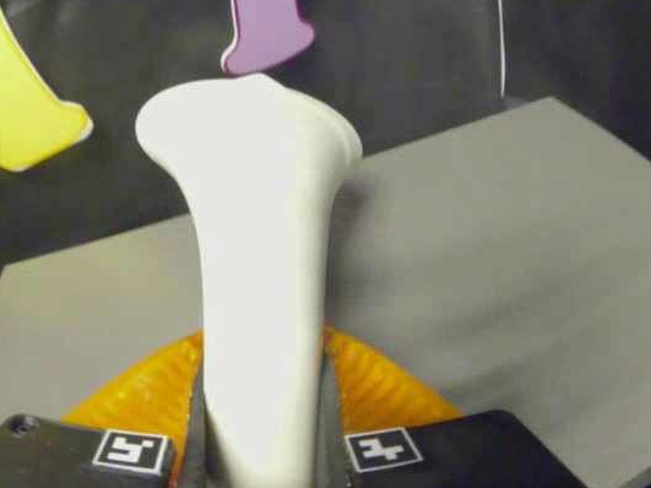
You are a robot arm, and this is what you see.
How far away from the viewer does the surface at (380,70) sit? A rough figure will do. 55 centimetres or so.
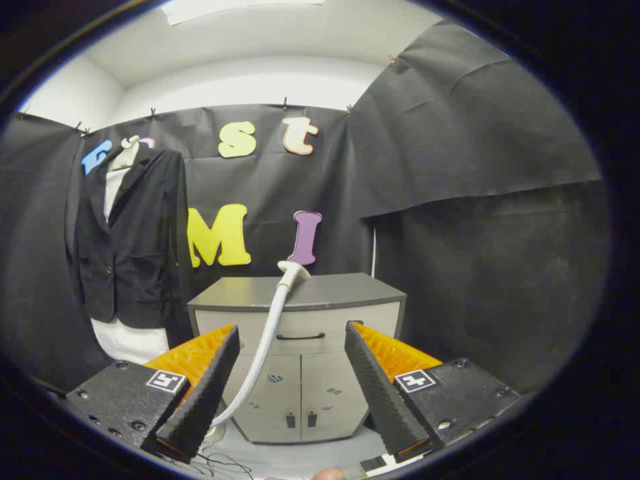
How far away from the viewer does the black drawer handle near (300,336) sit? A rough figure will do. 46 centimetres or so.
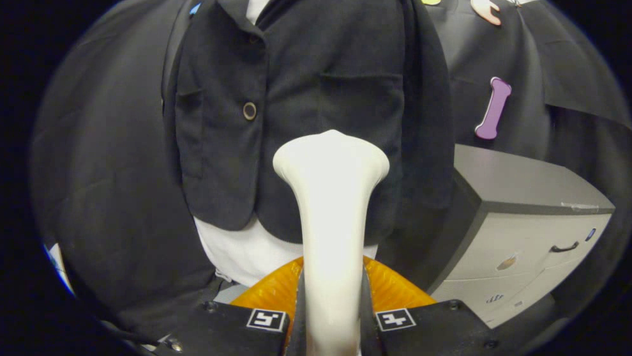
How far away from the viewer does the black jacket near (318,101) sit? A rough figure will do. 23 centimetres or so.
